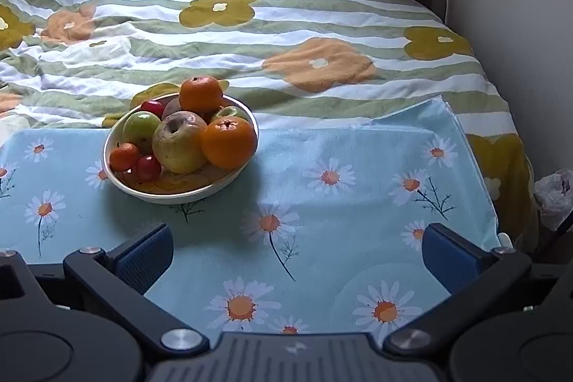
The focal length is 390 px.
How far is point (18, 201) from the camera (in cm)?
41.6
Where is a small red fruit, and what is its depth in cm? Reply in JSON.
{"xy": [149, 168], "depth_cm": 43.5}
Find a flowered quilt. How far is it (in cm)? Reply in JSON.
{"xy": [50, 57], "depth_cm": 107.6}
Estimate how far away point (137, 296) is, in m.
0.070
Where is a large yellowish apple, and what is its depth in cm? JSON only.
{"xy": [175, 141], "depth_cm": 41.7}
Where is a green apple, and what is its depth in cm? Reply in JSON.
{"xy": [140, 127], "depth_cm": 45.6}
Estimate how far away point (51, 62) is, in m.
1.050
